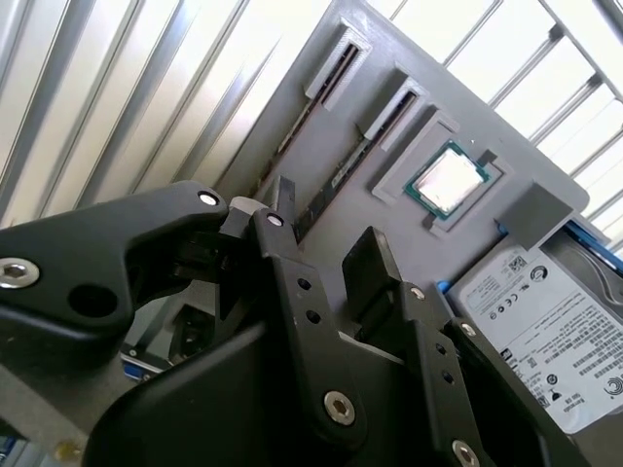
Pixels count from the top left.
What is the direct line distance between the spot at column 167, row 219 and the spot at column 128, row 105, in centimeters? ~15.0 centimeters.
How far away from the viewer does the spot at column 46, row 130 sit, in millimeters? ~210 millimeters.
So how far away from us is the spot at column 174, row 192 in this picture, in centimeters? ~10.0 centimeters.
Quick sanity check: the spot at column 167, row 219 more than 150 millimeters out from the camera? No.
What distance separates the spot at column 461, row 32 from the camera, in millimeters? ~197 millimeters.
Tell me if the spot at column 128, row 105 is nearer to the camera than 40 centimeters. Yes.
